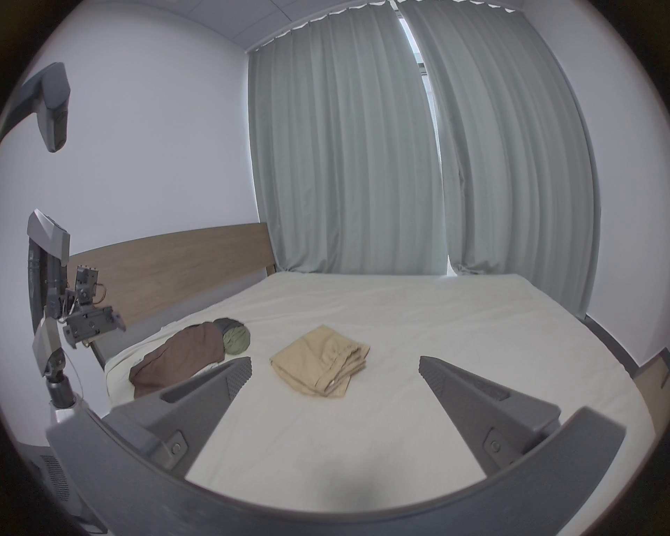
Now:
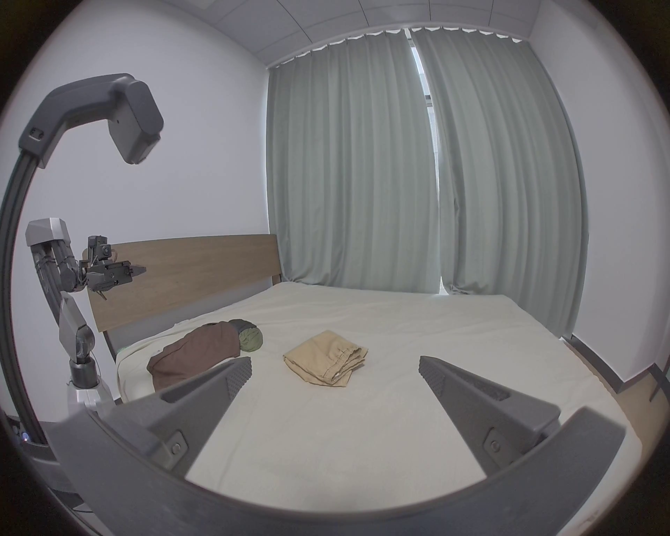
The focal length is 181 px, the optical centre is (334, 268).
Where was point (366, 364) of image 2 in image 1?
[368, 366]
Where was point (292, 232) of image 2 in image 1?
[283, 218]
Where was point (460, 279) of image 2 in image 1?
[469, 258]
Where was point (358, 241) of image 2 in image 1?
[355, 222]
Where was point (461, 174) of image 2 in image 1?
[464, 142]
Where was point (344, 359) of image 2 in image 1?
[340, 363]
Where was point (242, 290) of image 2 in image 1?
[233, 284]
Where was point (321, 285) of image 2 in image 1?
[318, 273]
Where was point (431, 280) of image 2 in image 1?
[437, 260]
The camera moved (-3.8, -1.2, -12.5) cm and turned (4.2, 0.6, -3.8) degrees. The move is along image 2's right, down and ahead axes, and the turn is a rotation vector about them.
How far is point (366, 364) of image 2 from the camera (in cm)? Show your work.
Match in image 1: (368, 366)
Lens distortion: too large to triangulate
Depth by eye: about 58.1 cm
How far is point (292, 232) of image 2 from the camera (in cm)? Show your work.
Match in image 1: (283, 218)
Lens distortion: small
With the camera's turn undone = (283, 218) rotated by (-4.2, -0.6, 3.8) degrees = (285, 229)
Shift in x = 285 - 292 = -7 px, too small to triangulate
Depth by eye: about 164.1 cm
